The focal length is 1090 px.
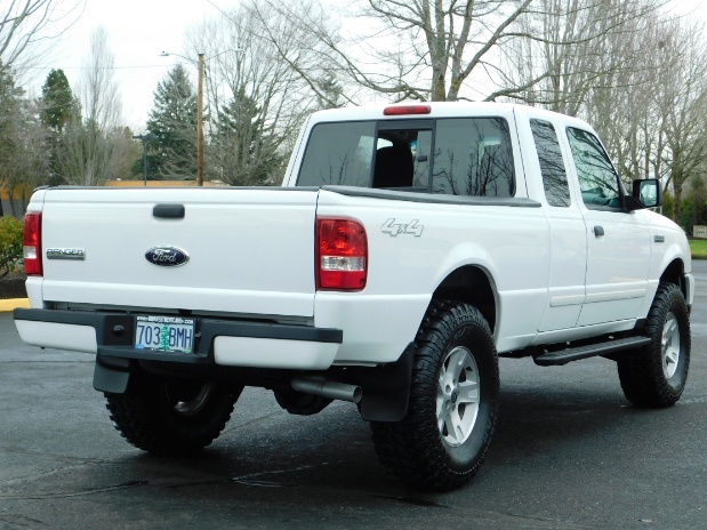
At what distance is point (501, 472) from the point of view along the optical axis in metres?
5.86

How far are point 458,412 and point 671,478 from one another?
117cm

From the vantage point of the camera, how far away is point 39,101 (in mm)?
59930

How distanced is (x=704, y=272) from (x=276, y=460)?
24357 mm

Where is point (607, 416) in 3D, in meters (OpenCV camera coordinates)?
(1.77, 1.06, 7.63)

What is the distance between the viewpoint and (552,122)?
22.9 feet

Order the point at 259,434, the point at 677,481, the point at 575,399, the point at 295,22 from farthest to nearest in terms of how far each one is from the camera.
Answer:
the point at 295,22, the point at 575,399, the point at 259,434, the point at 677,481

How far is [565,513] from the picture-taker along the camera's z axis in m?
4.97

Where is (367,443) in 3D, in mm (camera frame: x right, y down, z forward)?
(83, 1086, 6631)

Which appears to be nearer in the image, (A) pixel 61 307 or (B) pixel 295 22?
(A) pixel 61 307

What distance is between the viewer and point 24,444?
252 inches

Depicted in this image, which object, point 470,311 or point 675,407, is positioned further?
point 675,407

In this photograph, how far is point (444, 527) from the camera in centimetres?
473

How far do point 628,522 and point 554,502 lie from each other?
1.44ft

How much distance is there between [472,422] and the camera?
18.5ft

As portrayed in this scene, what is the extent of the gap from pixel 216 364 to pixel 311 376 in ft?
1.45

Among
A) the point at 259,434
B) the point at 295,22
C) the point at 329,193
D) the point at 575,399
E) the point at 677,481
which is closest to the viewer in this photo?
the point at 329,193

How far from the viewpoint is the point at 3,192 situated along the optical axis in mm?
71065

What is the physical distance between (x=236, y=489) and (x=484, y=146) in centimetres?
257

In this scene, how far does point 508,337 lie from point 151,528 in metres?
2.37

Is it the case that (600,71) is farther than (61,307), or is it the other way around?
(600,71)

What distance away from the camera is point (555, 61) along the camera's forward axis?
1128 inches

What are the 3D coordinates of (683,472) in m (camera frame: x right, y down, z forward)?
(1.76, 1.11, 5.82)
